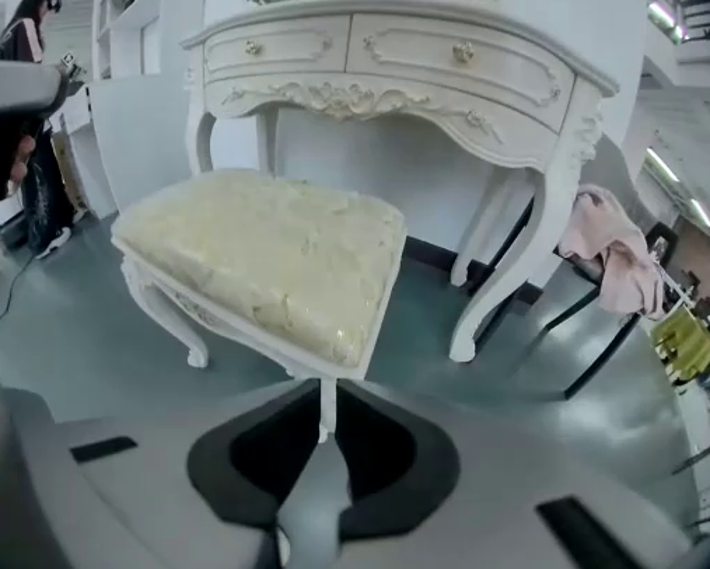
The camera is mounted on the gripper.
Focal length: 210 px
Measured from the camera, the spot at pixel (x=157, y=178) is 28.1 in away.
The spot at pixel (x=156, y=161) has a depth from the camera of 26.2 in.
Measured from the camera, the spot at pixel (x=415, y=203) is 32.5 in away.
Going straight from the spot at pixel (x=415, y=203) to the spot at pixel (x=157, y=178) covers 48.9 in.
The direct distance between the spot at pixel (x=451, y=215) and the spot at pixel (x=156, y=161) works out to 54.8 in.
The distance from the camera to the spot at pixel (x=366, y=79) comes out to 11.5 in.
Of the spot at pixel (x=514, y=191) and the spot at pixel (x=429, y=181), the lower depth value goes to the spot at pixel (x=514, y=191).
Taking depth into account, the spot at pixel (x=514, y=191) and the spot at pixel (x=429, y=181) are 12.1 in apart.
